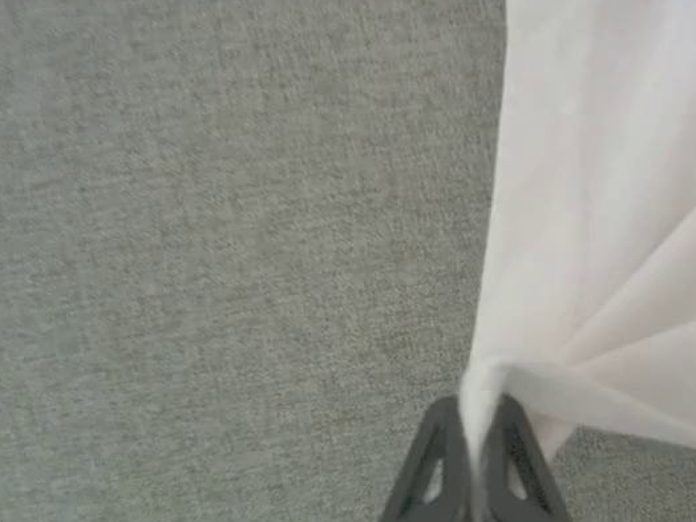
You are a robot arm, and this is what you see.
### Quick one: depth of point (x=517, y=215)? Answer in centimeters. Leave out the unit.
12.9

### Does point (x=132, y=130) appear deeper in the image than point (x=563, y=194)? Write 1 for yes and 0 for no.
1

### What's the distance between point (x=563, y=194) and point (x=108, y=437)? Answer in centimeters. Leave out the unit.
10.4

